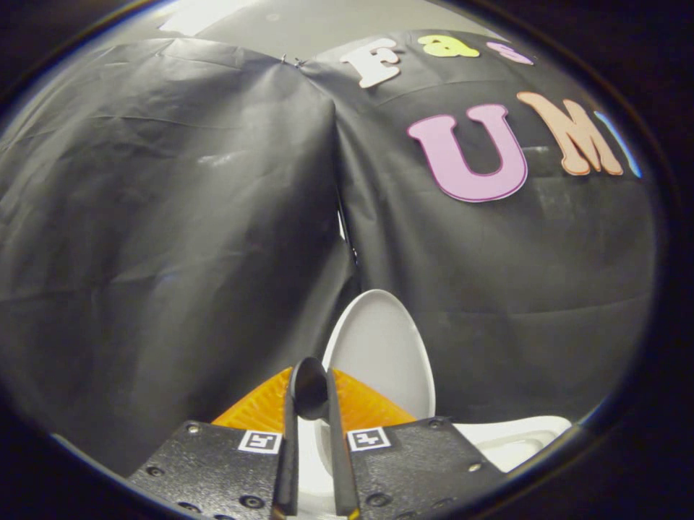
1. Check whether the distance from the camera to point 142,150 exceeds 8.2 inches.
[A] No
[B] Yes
B
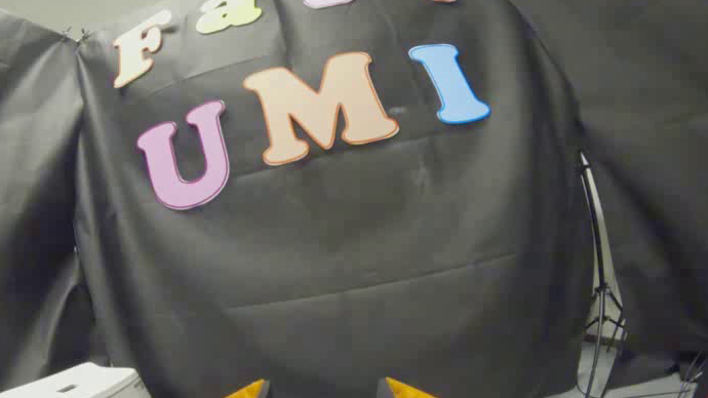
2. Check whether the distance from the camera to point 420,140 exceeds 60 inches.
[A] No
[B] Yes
A
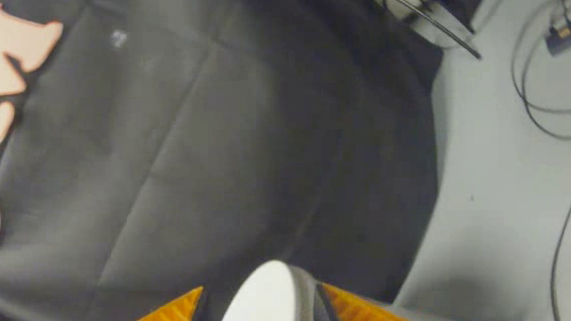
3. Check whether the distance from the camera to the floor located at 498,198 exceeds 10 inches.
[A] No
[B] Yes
B
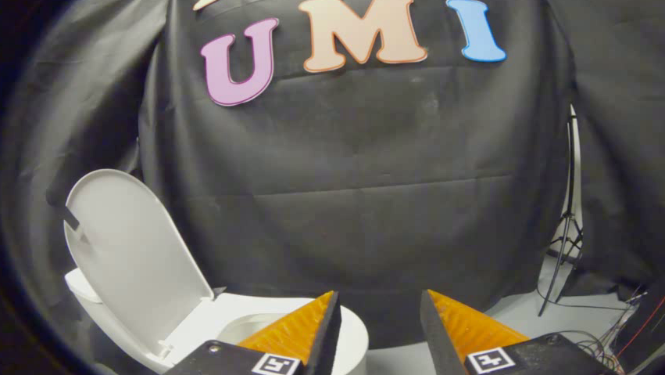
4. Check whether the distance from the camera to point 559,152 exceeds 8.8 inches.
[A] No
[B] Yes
B
